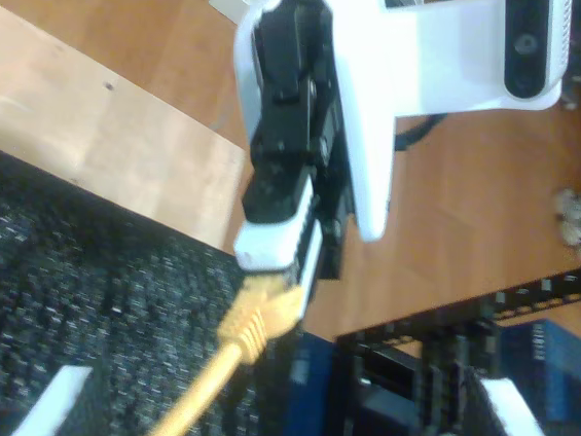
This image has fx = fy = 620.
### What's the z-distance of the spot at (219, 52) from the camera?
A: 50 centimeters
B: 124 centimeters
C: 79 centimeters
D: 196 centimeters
D: 196 centimeters

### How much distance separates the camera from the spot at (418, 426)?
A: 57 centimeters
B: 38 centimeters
A: 57 centimeters

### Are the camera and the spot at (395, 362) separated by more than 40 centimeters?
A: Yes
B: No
A: Yes

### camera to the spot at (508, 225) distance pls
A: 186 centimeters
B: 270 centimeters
B: 270 centimeters

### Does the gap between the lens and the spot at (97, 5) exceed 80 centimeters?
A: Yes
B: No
A: Yes

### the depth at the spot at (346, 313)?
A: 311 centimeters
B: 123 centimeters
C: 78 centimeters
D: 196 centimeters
D: 196 centimeters

